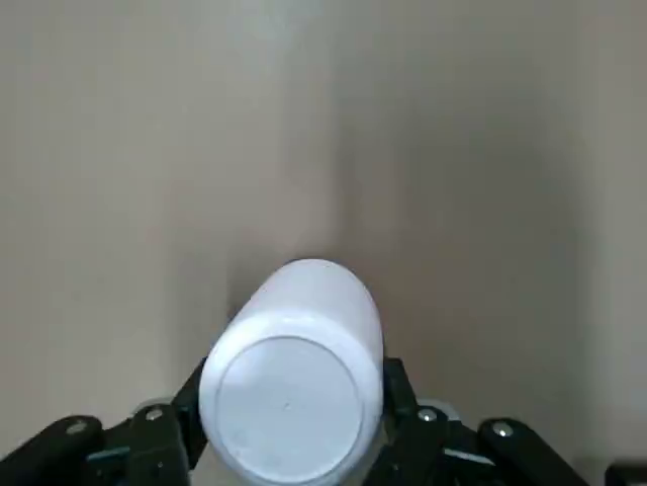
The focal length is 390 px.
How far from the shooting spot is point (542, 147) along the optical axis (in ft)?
0.687

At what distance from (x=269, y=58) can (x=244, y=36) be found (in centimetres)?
1.9

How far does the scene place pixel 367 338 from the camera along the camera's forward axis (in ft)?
0.439

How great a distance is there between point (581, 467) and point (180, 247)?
24.2 centimetres

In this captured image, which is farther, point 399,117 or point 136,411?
point 399,117

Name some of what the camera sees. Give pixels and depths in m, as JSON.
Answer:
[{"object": "white cup", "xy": [291, 390], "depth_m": 0.120}]

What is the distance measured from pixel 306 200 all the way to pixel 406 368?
0.342 feet

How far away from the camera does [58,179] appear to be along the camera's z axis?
0.221 meters

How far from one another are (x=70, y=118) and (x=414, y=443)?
0.801 feet

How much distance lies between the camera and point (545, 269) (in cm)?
20.7

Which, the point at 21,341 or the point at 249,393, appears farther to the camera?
the point at 21,341

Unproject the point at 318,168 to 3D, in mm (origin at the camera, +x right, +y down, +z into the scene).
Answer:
(-3, -44, 215)

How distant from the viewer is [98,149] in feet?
0.726

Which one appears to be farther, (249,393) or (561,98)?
(561,98)

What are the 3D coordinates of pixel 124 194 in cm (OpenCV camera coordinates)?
(-11.3, -3.0, 21.9)

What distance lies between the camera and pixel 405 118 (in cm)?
21.3

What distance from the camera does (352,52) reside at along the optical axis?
0.216m

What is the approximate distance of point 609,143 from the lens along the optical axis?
208 millimetres
